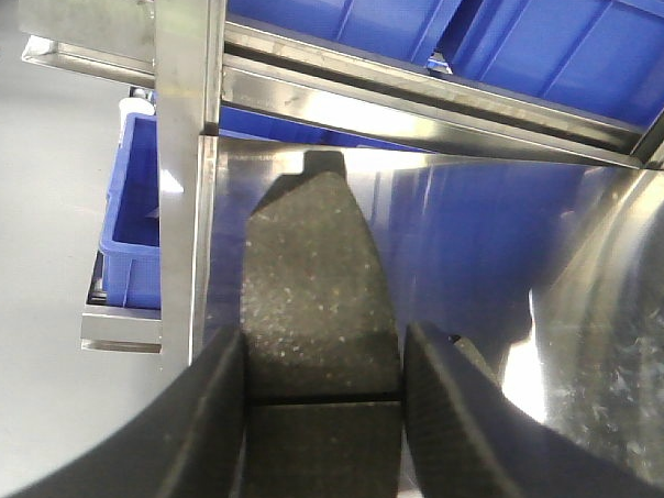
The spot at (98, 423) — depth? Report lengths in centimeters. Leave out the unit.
113.7

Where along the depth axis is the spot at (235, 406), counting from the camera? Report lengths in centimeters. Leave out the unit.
10.1

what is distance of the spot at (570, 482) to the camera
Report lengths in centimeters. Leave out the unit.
6.5

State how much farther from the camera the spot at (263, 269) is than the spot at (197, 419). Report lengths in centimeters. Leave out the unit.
3.4

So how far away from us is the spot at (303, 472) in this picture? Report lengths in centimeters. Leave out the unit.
11.0

